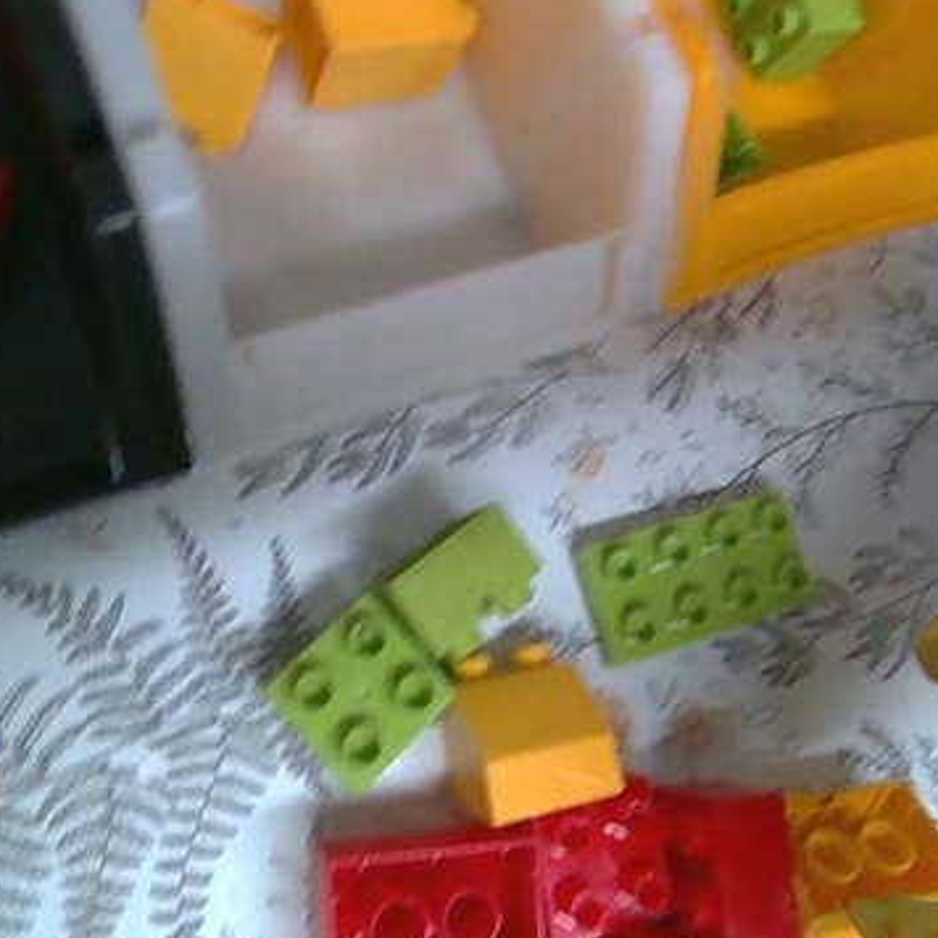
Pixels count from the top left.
**Question:** From the camera's view, would pushing the studded orange-yellow block @ 528,733 on its right side make it slide toward the orange-yellow square brick @ 380,22?
**Answer:** Yes.

**Question:** If the studded orange-yellow block @ 528,733 and the orange-yellow square brick @ 380,22 traded places, would the studded orange-yellow block @ 528,733 end up to the right or left of the orange-yellow square brick @ 380,22?
**Answer:** Left.

